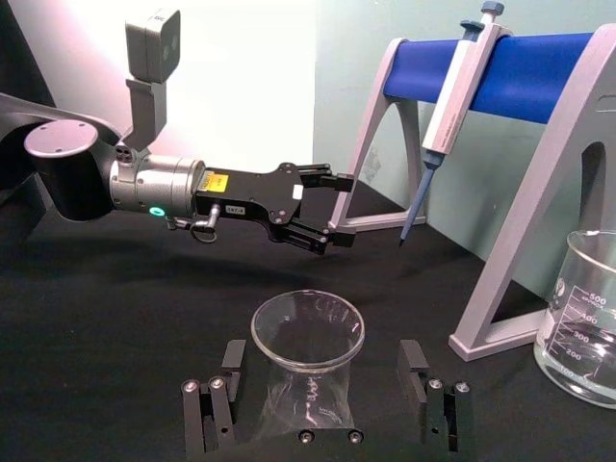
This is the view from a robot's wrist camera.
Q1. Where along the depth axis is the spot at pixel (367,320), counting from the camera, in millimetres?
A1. ~390 mm

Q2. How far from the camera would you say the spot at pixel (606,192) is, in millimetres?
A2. ~315 mm

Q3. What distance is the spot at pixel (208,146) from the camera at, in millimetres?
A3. ~1037 mm

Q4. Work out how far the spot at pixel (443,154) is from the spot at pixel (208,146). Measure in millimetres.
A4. ~789 mm

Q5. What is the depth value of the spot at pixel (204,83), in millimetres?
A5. ~962 mm

